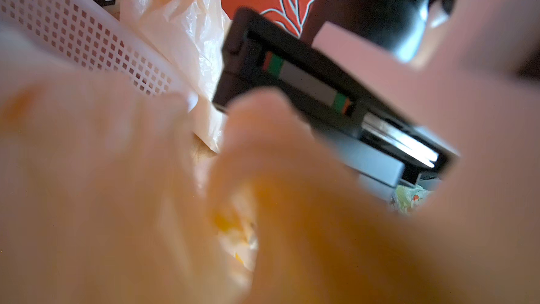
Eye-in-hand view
**distance gripper fingertips→the white basket at column 93, row 45 (cm)?**
From the fingertips, the distance to the white basket at column 93, row 45 comes to 43.3 cm.

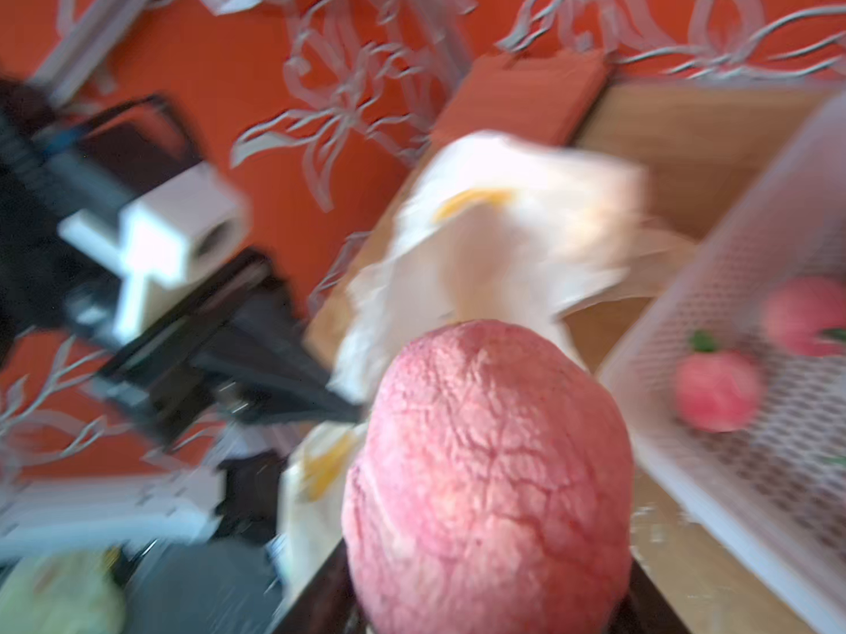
**distance gripper fingertips→the white basket at column 823, row 405 (cm)?**
From the fingertips, the distance to the white basket at column 823, row 405 comes to 37.1 cm.

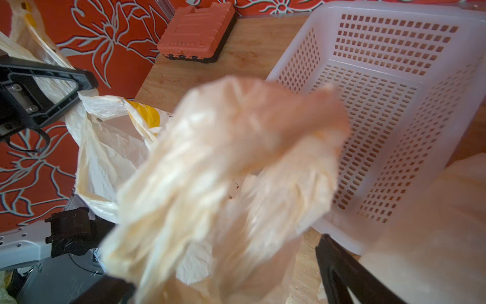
**distance gripper fingertips→the white perforated basket at column 395, row 92 (cm)?**
From the fingertips, the distance to the white perforated basket at column 395, row 92 comes to 41.1 cm.

